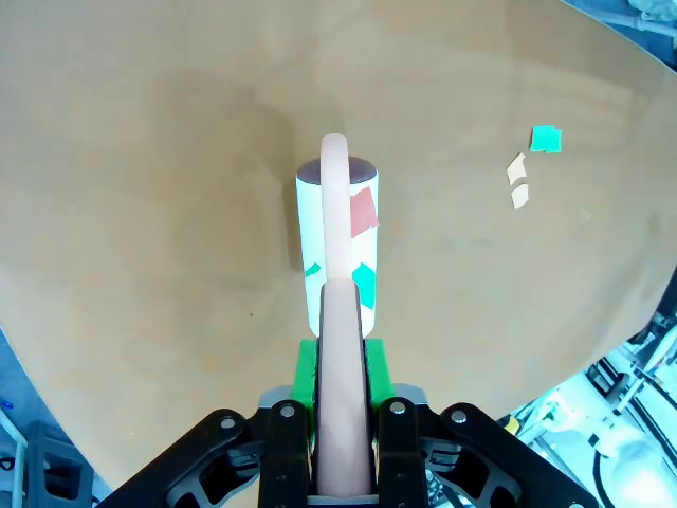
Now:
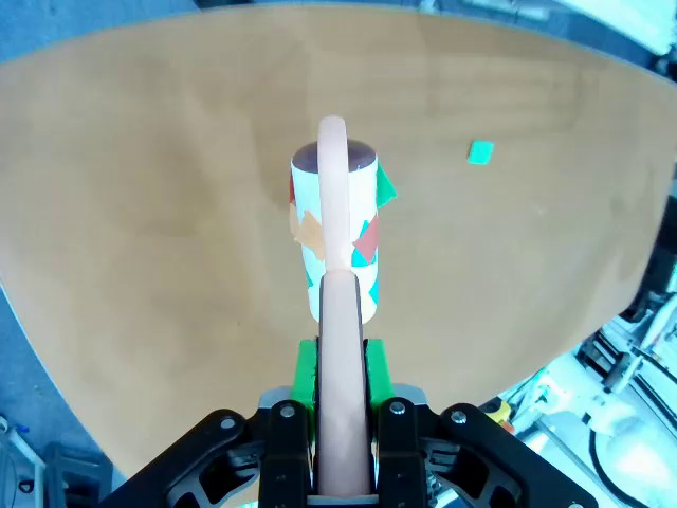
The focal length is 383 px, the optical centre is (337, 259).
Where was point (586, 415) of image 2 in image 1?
[594, 436]
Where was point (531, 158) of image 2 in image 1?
[587, 159]
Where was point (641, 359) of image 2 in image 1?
[643, 381]
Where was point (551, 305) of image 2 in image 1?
[580, 321]
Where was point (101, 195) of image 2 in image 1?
[97, 142]
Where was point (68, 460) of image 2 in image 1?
[51, 441]
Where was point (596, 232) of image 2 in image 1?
[631, 247]
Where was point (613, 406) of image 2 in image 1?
[621, 429]
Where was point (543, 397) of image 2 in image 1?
[550, 414]
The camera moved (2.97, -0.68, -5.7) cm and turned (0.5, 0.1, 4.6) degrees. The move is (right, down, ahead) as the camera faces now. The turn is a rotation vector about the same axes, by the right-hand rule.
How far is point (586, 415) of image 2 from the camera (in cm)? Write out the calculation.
Same point in image 1: (594, 436)
Lens distortion: too large to triangulate
Depth ≈ 80.0 cm
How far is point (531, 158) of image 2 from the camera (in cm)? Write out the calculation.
Same point in image 1: (587, 159)
Lens distortion: too large to triangulate
Depth ≈ 39.6 cm
